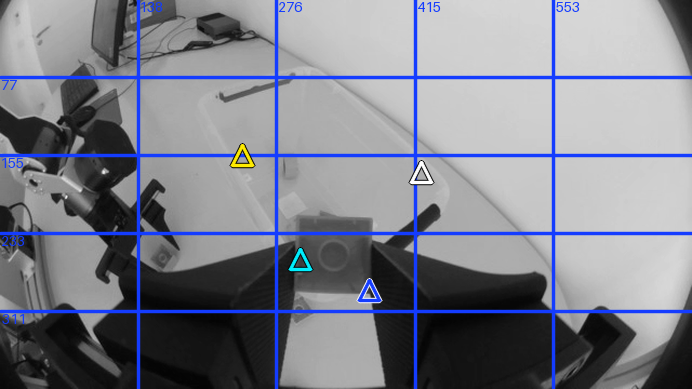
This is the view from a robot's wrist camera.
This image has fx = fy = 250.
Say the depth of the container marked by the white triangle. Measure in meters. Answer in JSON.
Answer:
{"answer_m": 0.269}
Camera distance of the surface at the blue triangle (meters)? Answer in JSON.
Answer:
{"answer_m": 0.094}
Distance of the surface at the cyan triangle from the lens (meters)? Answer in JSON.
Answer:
{"answer_m": 0.097}
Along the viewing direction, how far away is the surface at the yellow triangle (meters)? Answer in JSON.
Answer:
{"answer_m": 0.385}
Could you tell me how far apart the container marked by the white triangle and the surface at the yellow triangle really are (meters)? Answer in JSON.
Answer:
{"answer_m": 0.279}
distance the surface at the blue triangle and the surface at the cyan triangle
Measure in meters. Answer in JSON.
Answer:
{"answer_m": 0.031}
